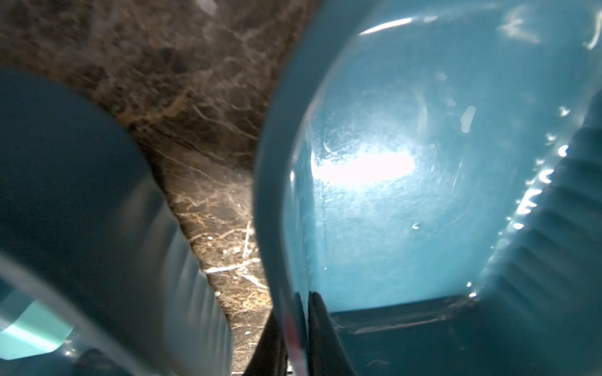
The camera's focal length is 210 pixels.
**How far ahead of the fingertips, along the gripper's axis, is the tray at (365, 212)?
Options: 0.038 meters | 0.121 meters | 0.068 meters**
0.038 meters

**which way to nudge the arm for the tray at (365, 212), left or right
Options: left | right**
right

